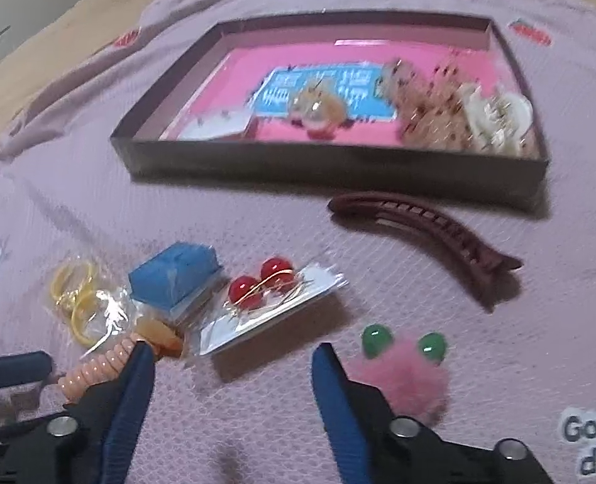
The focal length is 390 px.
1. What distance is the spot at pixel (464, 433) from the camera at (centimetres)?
14.0 centimetres
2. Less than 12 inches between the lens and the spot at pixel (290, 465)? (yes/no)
yes
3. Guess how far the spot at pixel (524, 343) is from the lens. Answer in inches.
6.2 inches
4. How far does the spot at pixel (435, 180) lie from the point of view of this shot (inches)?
8.4 inches
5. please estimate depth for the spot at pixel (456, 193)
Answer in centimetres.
21.6 centimetres
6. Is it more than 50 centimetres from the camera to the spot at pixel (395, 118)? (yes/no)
no
